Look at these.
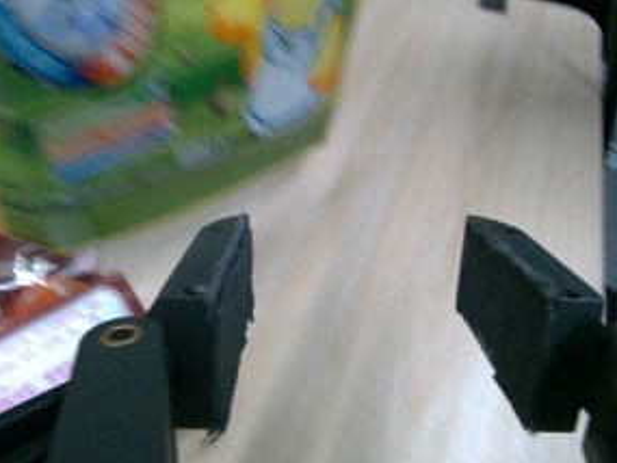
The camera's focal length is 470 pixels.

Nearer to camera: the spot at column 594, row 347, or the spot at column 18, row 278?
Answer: The spot at column 594, row 347
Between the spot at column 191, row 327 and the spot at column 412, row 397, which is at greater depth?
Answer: The spot at column 412, row 397
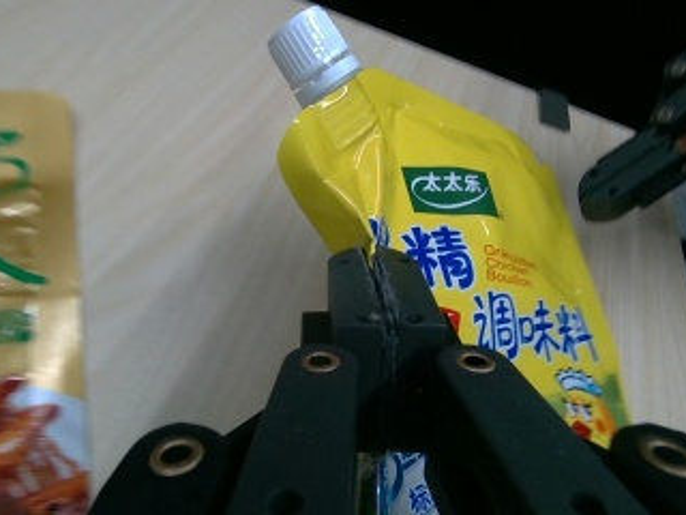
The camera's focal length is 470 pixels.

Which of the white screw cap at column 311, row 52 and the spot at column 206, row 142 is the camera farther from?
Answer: The spot at column 206, row 142
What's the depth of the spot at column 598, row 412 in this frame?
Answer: Approximately 131 mm
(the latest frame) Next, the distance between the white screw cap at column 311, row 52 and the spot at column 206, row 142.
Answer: Approximately 124 mm
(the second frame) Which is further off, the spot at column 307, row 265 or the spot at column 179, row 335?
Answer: The spot at column 307, row 265
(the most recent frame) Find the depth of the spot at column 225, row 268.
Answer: Approximately 194 mm
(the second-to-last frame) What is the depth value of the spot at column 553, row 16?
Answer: Approximately 356 mm
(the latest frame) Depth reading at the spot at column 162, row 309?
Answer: Approximately 176 mm
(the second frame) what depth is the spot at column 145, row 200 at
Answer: Approximately 207 mm
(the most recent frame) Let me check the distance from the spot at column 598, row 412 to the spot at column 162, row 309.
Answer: Approximately 150 mm
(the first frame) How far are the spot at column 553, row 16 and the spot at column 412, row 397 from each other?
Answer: Approximately 328 mm
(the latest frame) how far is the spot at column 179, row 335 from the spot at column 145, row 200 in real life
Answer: Approximately 71 mm
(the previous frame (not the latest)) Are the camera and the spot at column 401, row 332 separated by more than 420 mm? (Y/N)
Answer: N
